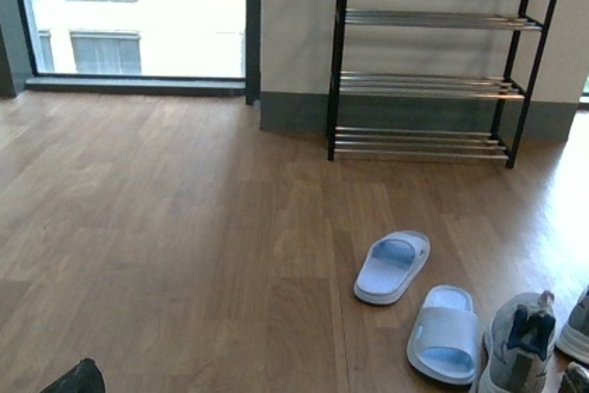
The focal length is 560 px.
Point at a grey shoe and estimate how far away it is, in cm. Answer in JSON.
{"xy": [520, 331], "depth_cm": 70.7}
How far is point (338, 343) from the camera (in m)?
0.881
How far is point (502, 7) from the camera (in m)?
1.423
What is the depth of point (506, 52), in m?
1.500
